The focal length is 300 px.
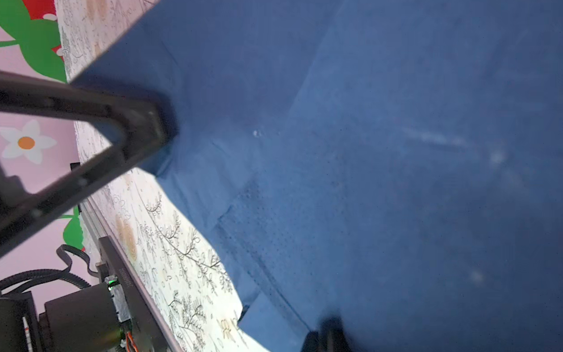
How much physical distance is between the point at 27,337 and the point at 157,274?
0.14 m

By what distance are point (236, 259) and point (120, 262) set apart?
0.28 meters

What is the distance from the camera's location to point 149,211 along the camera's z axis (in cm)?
24.8

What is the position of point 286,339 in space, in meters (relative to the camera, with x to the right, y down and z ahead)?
(0.003, 0.058, 0.115)

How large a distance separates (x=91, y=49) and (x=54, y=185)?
0.826 ft

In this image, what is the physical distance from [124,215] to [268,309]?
0.24 m

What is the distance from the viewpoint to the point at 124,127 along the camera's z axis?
0.11 meters

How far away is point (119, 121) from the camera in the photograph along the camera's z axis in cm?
11.2

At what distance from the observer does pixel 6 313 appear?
0.963 feet

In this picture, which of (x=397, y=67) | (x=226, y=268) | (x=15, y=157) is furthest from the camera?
(x=15, y=157)

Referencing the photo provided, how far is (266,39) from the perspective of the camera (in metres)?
0.08

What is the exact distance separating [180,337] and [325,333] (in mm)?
183

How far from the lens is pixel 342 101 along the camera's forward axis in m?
0.07

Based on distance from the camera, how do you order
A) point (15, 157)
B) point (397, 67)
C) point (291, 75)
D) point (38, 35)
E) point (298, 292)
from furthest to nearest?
point (15, 157)
point (38, 35)
point (298, 292)
point (291, 75)
point (397, 67)

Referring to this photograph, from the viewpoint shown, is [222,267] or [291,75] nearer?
[291,75]

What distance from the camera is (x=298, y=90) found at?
7.7 centimetres

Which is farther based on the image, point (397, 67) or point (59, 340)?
point (59, 340)

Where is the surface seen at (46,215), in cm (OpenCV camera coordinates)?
(-7.6, 1.2, 11.1)

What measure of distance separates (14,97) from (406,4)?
11.4 cm

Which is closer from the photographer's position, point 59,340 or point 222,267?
point 222,267

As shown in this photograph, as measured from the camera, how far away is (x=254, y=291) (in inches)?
5.00

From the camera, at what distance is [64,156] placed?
0.55 meters

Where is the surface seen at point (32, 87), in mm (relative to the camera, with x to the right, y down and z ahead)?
(-74, -25, 103)
